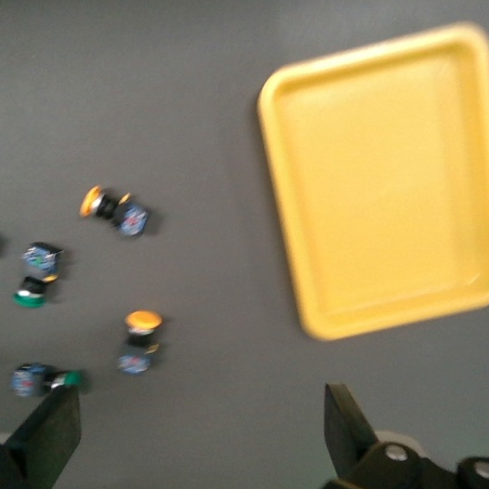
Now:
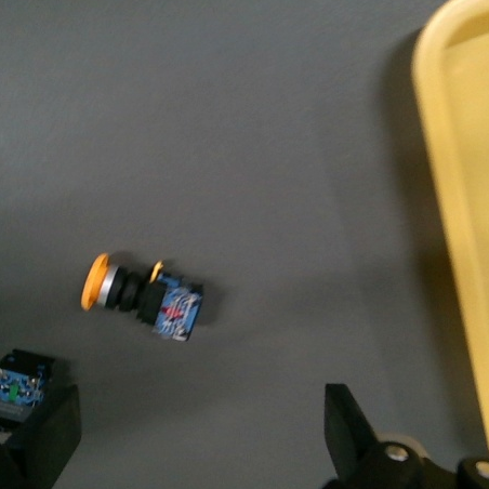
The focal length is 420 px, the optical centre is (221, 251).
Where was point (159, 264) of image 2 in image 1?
[127, 195]
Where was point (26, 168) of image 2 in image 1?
[60, 136]
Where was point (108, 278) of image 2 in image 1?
[98, 200]
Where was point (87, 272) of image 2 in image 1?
[85, 195]
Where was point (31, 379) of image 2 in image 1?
[50, 254]
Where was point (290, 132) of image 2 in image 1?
[203, 130]
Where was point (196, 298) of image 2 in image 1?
[145, 214]
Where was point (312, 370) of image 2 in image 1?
[211, 269]
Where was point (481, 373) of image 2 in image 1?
[300, 272]
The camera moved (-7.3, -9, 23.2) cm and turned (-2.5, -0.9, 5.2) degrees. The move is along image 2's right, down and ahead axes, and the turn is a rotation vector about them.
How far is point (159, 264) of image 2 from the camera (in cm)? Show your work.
Match in image 1: (127, 195)
Lens distortion: small
Corrected for the turn = (127, 195) rotated by (2.5, 0.9, -5.2) degrees = (128, 185)
Disparity in y = 185 - 264 = -79 px
Pixels from centre = 185 - 251 = -66 px
Depth = (focal length * move down - pixels from centre * move ahead) / disparity = (420 * (-9) - (-66) * 23.2) / (-79) = (-3780 - (-1531.2)) / (-79) = -2248.8 / (-79) = 28.5 cm
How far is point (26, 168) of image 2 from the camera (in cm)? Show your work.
Match in image 1: (60, 136)
Lens distortion: small
Corrected for the turn = (60, 136) rotated by (2.5, 0.9, -5.2) degrees = (55, 132)
Disparity in y = 132 - 168 = -36 px
Pixels from centre = 132 - 251 = -119 px
Depth = (focal length * move down - pixels from centre * move ahead) / disparity = (420 * (-9) - (-119) * 23.2) / (-36) = (-3780 - (-2760.8)) / (-36) = -1019.2 / (-36) = 28.3 cm
